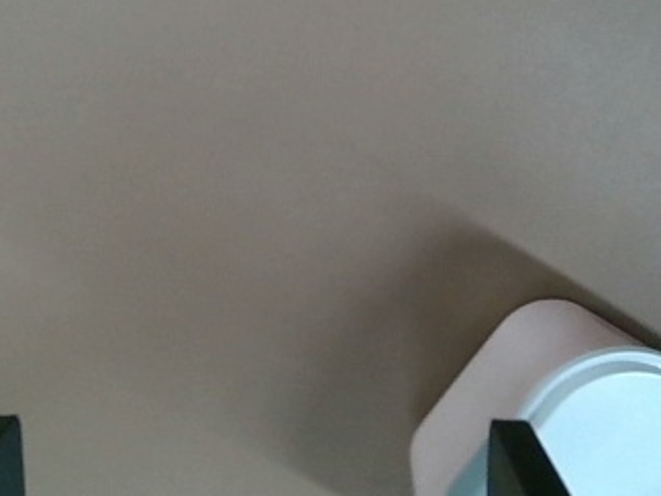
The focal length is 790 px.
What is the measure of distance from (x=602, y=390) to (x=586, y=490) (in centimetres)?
7.0

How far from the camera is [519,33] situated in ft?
1.816

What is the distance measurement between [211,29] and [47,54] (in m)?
0.116

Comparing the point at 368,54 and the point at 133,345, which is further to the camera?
the point at 133,345

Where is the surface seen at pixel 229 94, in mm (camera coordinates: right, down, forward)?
(-73, -110, 557)

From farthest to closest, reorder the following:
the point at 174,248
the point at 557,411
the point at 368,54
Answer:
the point at 174,248 > the point at 368,54 > the point at 557,411

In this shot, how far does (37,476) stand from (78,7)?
387mm

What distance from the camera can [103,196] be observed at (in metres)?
0.580

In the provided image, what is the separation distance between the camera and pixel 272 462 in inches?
26.59

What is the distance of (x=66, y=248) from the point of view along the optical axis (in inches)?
23.35

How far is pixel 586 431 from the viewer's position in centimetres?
49.2

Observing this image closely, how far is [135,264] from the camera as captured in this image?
1.974 ft

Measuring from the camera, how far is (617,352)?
1.593 feet

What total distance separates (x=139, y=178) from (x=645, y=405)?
369 mm

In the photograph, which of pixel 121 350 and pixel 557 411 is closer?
pixel 557 411

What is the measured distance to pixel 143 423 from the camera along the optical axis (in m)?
0.654

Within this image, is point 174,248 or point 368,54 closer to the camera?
point 368,54

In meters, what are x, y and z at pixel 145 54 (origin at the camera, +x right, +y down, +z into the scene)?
(-0.130, -0.136, 0.542)

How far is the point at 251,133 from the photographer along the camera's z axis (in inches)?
22.40

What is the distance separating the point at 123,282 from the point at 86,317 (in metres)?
0.042

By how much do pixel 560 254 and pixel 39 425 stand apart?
43.6 centimetres

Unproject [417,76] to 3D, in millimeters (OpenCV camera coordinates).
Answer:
(62, -123, 561)

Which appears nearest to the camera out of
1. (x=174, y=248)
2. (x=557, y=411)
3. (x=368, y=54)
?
(x=557, y=411)
